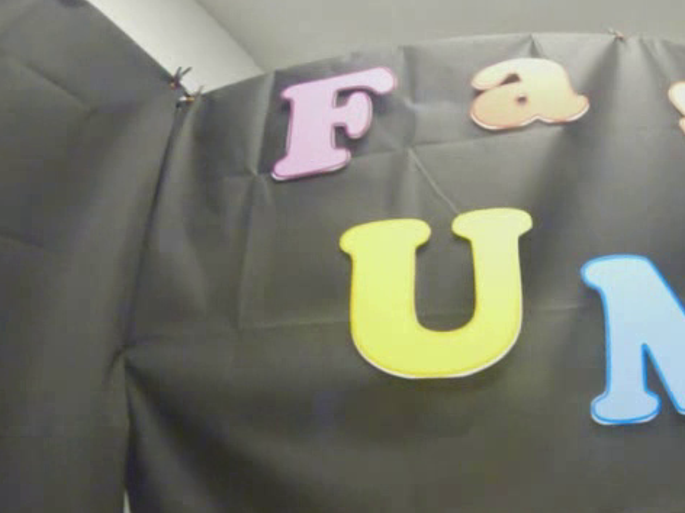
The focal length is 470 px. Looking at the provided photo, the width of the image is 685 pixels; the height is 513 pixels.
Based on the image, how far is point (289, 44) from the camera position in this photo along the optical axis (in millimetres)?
2605

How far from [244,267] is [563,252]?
628 mm

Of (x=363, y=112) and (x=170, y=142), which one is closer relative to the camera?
(x=363, y=112)

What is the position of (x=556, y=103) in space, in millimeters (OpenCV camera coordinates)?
(454, -418, 918)

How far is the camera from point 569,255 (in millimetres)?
755

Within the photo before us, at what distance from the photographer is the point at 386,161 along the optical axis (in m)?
0.980

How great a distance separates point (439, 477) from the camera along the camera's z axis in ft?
2.185

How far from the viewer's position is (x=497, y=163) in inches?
35.01

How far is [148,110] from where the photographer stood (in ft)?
3.989

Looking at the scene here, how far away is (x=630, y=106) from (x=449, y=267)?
2.038ft

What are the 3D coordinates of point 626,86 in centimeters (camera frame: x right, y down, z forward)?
(63.2, -50.9, 88.7)

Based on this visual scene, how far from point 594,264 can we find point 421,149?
44.7 cm

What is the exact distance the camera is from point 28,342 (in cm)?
70.1

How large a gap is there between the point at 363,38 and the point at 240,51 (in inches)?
28.75

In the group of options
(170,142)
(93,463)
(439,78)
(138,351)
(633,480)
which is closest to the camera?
(633,480)

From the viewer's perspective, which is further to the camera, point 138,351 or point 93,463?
point 138,351

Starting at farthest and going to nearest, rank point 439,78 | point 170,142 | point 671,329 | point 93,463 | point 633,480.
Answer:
1. point 170,142
2. point 439,78
3. point 93,463
4. point 671,329
5. point 633,480

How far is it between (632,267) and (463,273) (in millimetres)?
308

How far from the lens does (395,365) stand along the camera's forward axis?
2.491 feet

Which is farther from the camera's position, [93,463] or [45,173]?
[45,173]

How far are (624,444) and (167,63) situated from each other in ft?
5.712

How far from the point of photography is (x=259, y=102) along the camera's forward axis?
124.6 centimetres

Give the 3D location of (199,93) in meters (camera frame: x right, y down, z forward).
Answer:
(-0.469, -0.632, 1.402)
